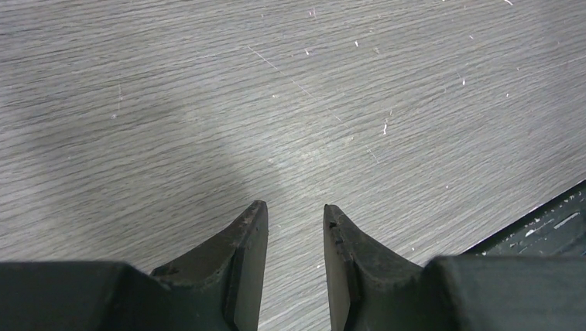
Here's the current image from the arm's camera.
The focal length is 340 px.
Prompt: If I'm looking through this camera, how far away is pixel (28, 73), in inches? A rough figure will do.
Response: The camera is 6 inches from pixel (28, 73).

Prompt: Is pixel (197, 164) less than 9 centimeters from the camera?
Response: nope

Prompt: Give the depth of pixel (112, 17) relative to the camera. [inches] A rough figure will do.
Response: Maybe 6 inches.

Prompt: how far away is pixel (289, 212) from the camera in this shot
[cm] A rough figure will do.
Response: 20 centimeters.

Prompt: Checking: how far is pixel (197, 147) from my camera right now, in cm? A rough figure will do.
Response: 18 centimeters or so.

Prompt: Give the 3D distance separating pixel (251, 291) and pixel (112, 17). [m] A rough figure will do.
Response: The distance is about 0.14 meters.

